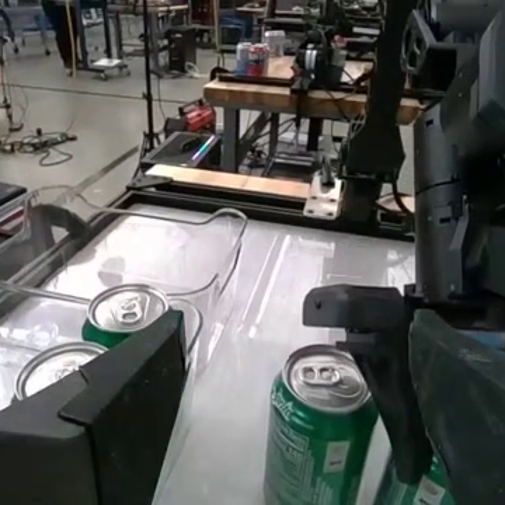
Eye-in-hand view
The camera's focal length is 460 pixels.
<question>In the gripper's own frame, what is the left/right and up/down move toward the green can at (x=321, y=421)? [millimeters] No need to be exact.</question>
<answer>Right: 24 millimeters, then down: 114 millimeters</answer>
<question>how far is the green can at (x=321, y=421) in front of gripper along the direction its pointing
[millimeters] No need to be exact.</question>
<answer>105 millimeters</answer>
